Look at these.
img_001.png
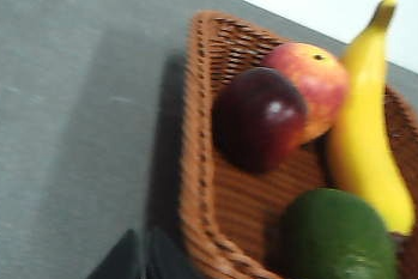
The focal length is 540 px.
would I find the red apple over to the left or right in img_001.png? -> Right
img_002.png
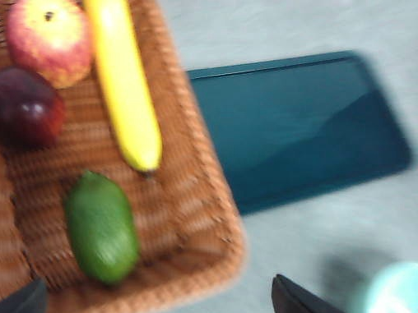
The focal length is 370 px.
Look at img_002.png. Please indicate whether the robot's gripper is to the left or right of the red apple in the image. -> Right
